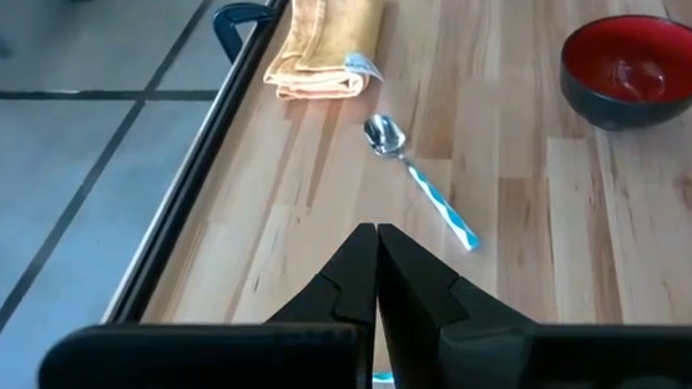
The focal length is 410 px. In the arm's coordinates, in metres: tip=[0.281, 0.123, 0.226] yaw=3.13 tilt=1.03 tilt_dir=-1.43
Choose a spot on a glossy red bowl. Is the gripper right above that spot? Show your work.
Glossy red bowl: pixel (640, 64)
Where the gripper would land: below the picture
Offset right in the picture ≈ 0.226 m
Offset up in the picture ≈ 0.264 m
Picture right, in the arm's axes = (cos(yaw), sin(yaw)) = (cos(3.13), sin(3.13)) = (-1.000, 0.012)
Picture up, in the arm's axes = (-sin(yaw), cos(yaw)) = (-0.012, -1.000)
Move = offset right * picture right + offset up * picture up = 0.226 * (-1.000, 0.012) + 0.264 * (-0.012, -1.000) = (-0.229, -0.261) m
Goal = tip + move = (0.281, 0.123) + (-0.229, -0.261) = (0.052, -0.138) m
Length of the move = sqrt((-0.229)^2 + (-0.261)^2) = 0.347 m
Lined up (within 0.02 m)? 0.347 >= 0.02, so no
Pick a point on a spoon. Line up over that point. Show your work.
Spoon: pixel (385, 137)
Where the gripper would land: below the picture
Offset right in the picture ≈ -0.024 m
Offset up in the picture ≈ 0.245 m
Picture right, in the arm's axes = (cos(yaw), sin(yaw)) = (cos(3.13), sin(3.13)) = (-1.000, 0.012)
Picture up, in the arm's axes = (-sin(yaw), cos(yaw)) = (-0.012, -1.000)
Move = offset right * picture right + offset up * picture up = -0.024 * (-1.000, 0.012) + 0.245 * (-0.012, -1.000) = (0.021, -0.245) m
Goal = tip + move = (0.281, 0.123) + (0.021, -0.245) = (0.302, -0.122) m
Length of the move = sqrt(0.021^2 + (-0.245)^2) = 0.246 m
Already lined up (within 0.02 m)? 0.246 >= 0.02, so no
